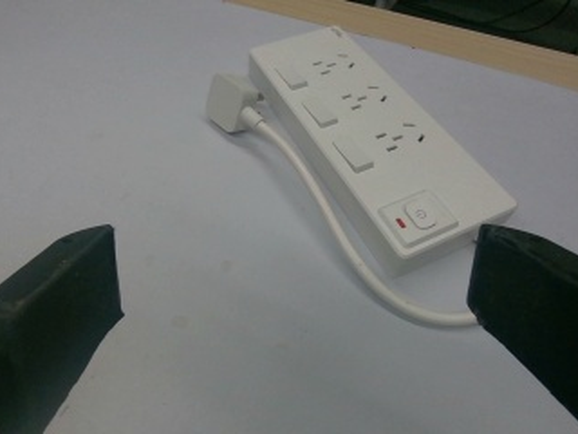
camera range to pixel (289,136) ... 29.7 cm
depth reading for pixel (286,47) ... 32.3 cm
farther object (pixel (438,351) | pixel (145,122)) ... pixel (145,122)
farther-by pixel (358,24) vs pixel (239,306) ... 20.7 cm
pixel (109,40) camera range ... 36.2 cm
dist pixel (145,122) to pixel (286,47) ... 13.0 cm
